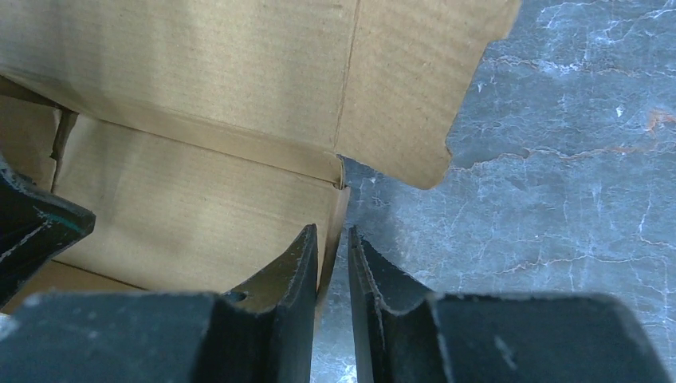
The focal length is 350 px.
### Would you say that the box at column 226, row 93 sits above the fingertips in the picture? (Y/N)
Y.

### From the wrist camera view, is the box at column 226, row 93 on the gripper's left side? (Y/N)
Y

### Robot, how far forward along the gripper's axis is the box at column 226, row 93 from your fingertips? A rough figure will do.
0.04 meters more.

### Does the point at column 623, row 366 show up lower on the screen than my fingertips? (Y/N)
Y.

